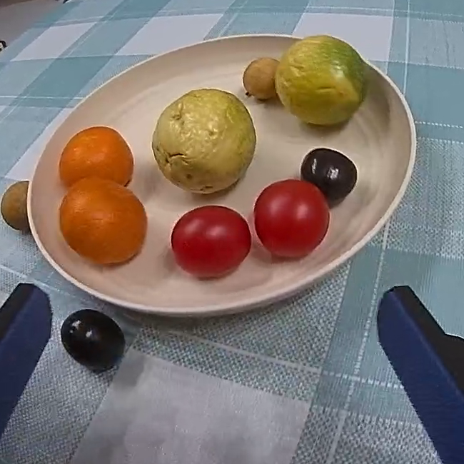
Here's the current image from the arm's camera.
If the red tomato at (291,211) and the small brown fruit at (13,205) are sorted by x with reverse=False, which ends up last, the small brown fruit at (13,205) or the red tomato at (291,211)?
the red tomato

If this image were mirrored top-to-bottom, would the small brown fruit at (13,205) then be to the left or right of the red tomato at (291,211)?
left

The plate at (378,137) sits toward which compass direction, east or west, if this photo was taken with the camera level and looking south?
west

